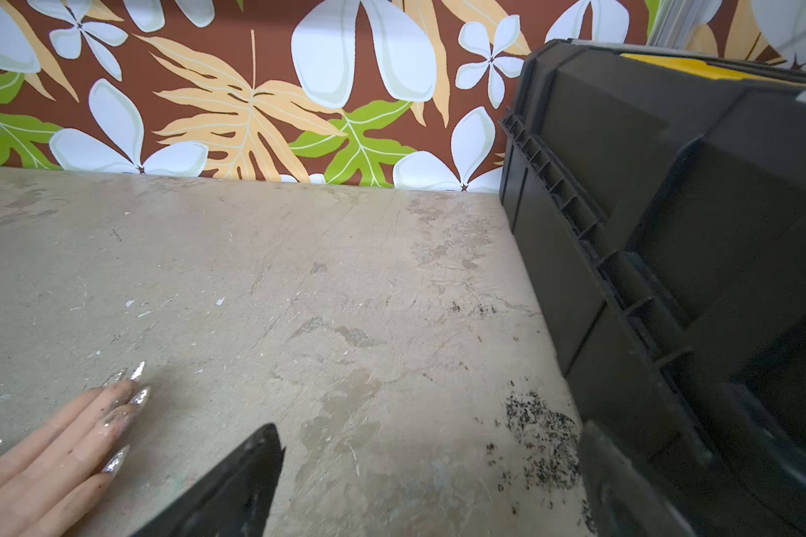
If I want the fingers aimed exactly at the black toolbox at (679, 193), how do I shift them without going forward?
Right 0.109 metres, then up 0.056 metres

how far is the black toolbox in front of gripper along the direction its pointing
0.070 metres

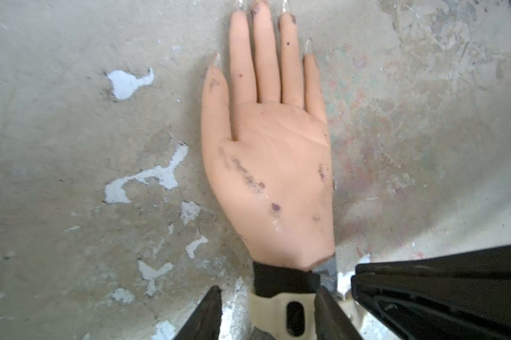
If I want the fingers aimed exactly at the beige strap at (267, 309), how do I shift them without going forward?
Left 0.001 metres, then down 0.012 metres

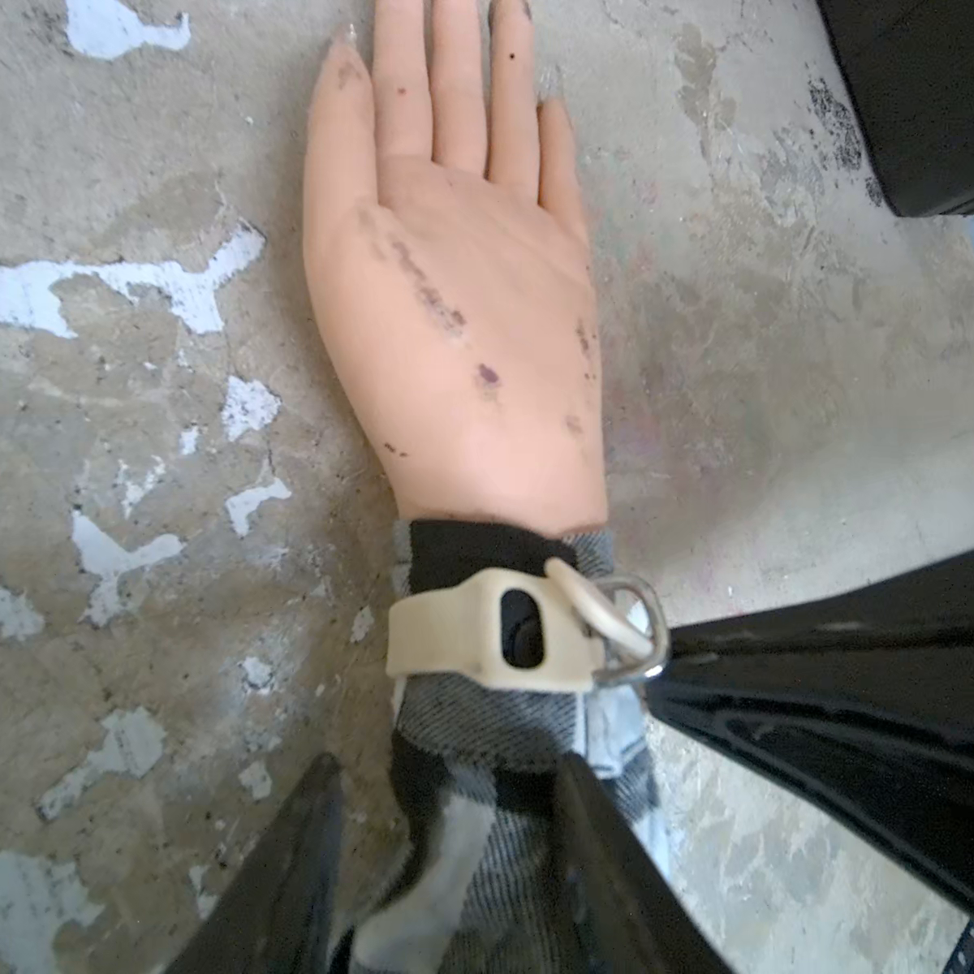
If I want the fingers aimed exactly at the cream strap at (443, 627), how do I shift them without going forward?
Left 0.001 metres, then up 0.017 metres

